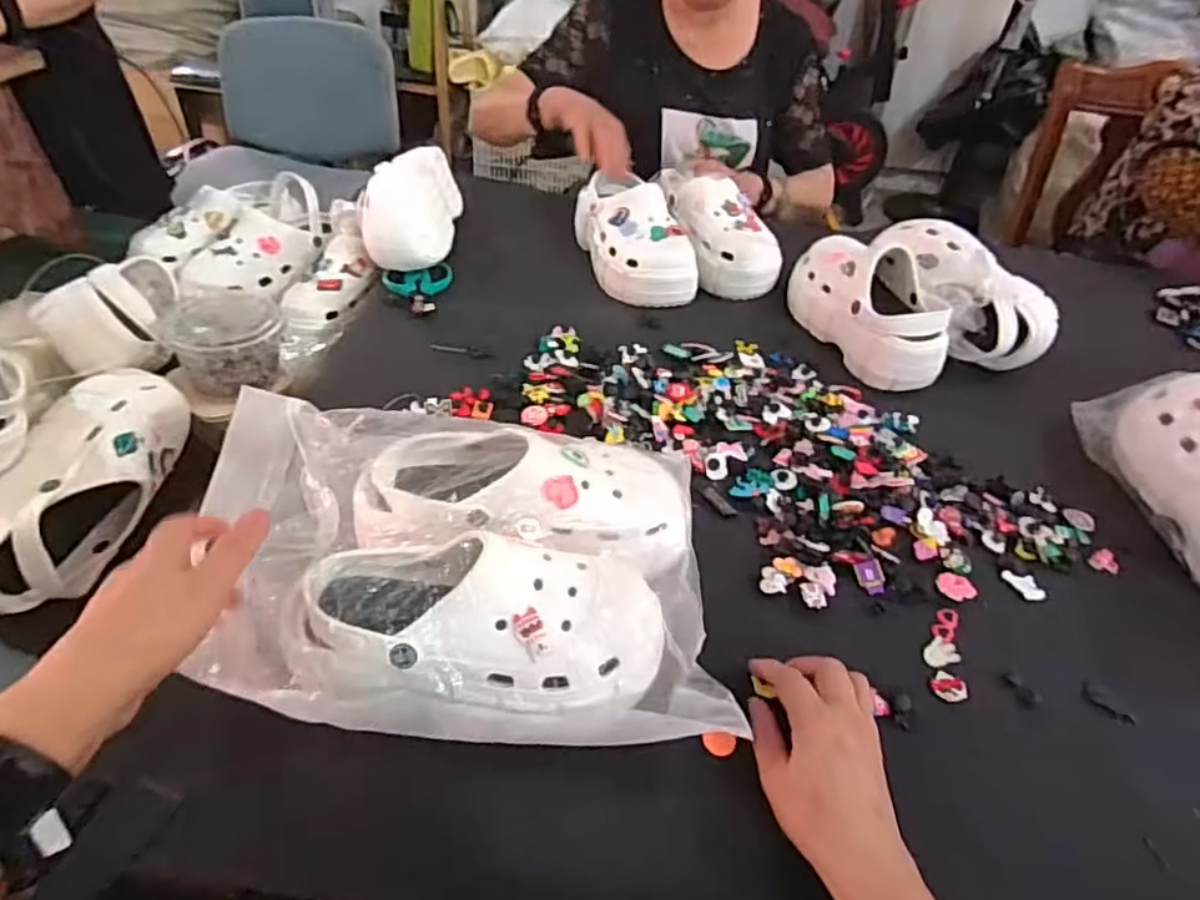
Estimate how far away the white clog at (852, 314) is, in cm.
84.0
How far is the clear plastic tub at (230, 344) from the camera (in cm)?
75.8
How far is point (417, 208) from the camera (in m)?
0.873
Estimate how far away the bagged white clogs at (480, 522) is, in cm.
48.3
